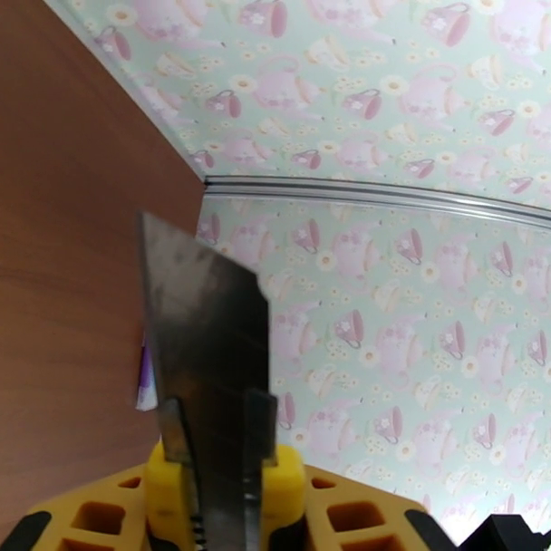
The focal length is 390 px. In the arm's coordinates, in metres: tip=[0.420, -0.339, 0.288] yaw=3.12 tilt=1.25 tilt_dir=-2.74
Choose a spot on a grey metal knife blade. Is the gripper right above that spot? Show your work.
Grey metal knife blade: pixel (205, 354)
Where the gripper would land: left of the image
Error right in the image ≈ -0.024 m, ignoring height (the point only appears right of the landing spot because of the viewpoint)
Error up in the image ≈ 0.038 m
Image right, in the arm's axes = (cos(yaw), sin(yaw)) = (cos(3.12), sin(3.12)) = (-1.000, 0.022)
Image up, in the arm's axes = (-sin(yaw), cos(yaw)) = (-0.022, -1.000)
Move = error right × image right + error up × image up = -0.024 × (-1.000, 0.022) + 0.038 × (-0.022, -1.000) = (0.023, -0.039) m
Goal = tip + move = (0.420, -0.339) + (0.023, -0.039) = (0.443, -0.378) m
Distance to move = √(0.023² + (-0.039)²) = 0.045 m
Lined up (within 0.02 m)? 0.045 ≥ 0.02, so no
